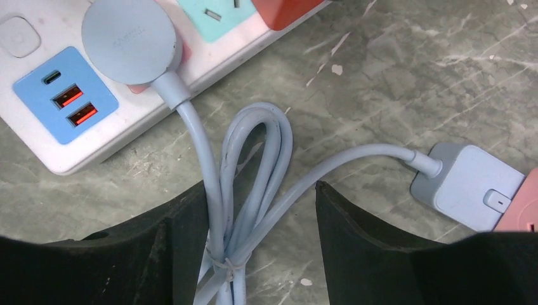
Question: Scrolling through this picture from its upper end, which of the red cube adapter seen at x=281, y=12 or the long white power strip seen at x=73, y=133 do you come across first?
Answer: the red cube adapter

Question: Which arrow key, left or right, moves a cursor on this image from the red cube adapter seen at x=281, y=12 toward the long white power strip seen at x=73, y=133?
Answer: left

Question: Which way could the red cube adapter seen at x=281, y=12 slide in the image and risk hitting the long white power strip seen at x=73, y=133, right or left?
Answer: left

